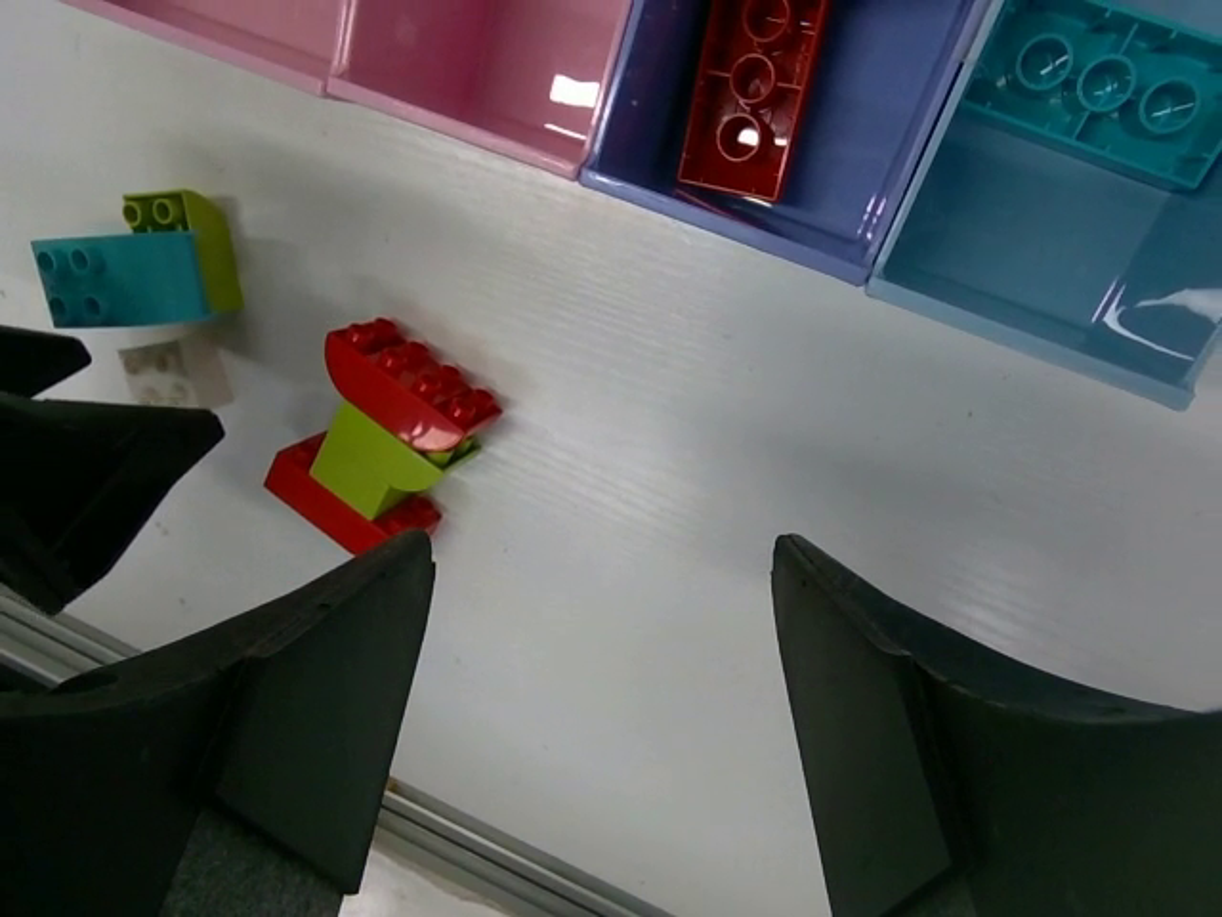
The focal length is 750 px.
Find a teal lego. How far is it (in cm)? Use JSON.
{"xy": [104, 281], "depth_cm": 26.0}
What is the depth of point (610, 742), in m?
0.329
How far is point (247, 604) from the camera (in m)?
0.369
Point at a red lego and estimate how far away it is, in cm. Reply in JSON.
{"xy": [760, 42], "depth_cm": 20.7}
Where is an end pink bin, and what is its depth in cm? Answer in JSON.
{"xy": [503, 75], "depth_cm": 25.2}
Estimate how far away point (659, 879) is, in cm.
34.6
